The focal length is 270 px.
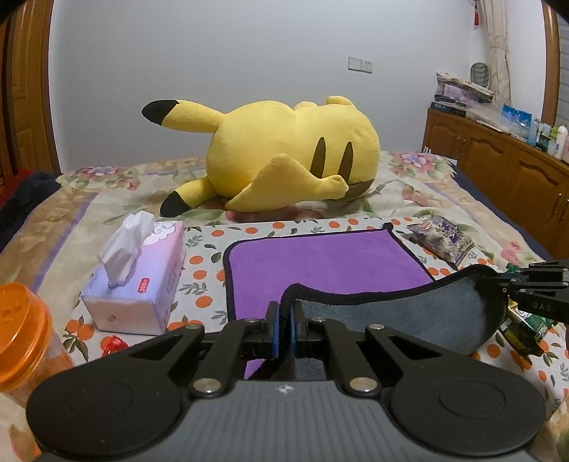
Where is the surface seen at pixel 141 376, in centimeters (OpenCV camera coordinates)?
(-3.9, 3.5, 5.7)

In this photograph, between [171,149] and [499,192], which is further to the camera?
[171,149]

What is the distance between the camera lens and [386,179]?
0.75 metres

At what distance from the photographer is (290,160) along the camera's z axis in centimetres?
42.3

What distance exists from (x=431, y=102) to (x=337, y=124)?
62.78 inches

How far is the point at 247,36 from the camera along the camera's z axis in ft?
3.72

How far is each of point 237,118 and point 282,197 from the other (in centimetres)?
18.9

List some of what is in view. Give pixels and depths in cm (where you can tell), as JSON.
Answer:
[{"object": "green snack bag", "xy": [523, 327]}, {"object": "orange-lidded cup", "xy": [21, 338]}, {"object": "tissue box", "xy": [139, 281], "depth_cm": 24.0}, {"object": "big yellow plush", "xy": [285, 160], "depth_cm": 41.9}, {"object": "wooden cabinet", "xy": [505, 167], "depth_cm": 102.2}]

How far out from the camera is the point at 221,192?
551mm

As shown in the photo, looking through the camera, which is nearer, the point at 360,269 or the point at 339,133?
the point at 360,269

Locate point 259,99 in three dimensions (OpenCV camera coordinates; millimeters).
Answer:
(-159, -857, 1371)

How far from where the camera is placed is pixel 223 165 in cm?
48.6

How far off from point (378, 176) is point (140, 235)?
2.284 ft

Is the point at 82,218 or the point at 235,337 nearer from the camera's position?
the point at 235,337

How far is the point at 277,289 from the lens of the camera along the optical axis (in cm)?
32.6

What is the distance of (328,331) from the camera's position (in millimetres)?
94

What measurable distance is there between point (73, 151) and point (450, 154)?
98.62 inches

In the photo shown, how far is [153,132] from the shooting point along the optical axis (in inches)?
52.33
